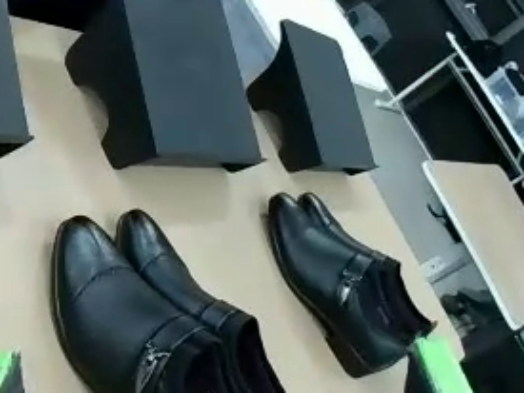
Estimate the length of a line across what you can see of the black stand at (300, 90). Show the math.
Physical span ≈ 22.3 cm
Edges: (282, 36), (326, 168)
Span in the image = √((326 − 282)² + (168 − 36)²) = 139 px
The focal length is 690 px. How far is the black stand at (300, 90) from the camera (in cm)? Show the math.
Distance from the camera = focal length × physical span / span in the image = 690 × 22.3 / 139 = 110.7 cm
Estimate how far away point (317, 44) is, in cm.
116.7
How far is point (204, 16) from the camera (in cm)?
89.1
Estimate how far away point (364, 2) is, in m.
5.183
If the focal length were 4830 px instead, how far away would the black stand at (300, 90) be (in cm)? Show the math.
Distance from the camera = focal length × physical span / span in the image = 4830 × 22.3 / 139 = 774.9 cm
